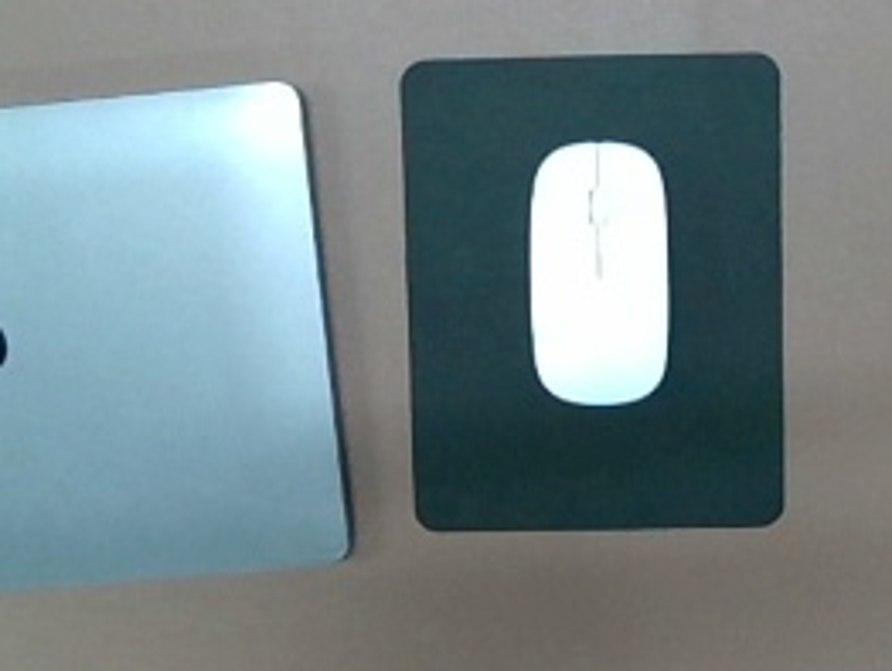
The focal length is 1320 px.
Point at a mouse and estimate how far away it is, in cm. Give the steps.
Pixel: (597, 219)
Endpoints: (599, 141), (599, 403)
Span in the image = 403 - 141 = 262 px
Actual span ≈ 11.3 cm
Distance = focal length · actual span / span in the image = 1320 · 11.3 / 262 = 56.9 cm
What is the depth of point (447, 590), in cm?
58.4
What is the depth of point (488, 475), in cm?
57.7
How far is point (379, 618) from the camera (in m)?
0.586
